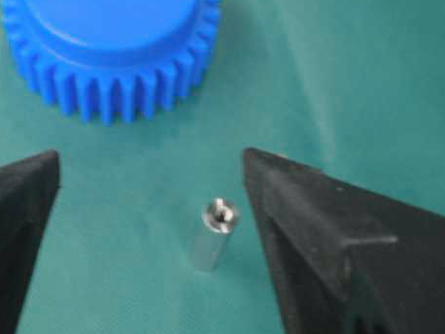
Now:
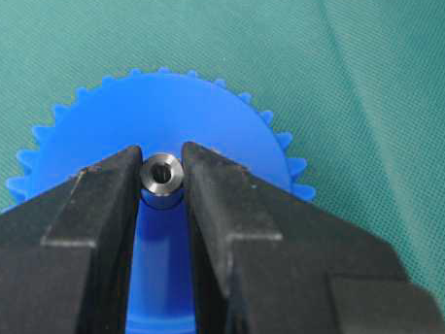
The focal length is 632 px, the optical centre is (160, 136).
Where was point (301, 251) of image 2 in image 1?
on the gripper
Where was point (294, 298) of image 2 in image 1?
on the gripper
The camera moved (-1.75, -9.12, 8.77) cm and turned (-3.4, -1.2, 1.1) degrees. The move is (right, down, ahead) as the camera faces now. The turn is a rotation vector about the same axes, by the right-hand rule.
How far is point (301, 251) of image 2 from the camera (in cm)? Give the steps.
Same point in image 1: it moves with the camera, so can't triangulate
Depth ≈ 8.6 cm
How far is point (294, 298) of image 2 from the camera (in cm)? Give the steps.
Same point in image 1: it moves with the camera, so can't triangulate
Depth ≈ 7.7 cm
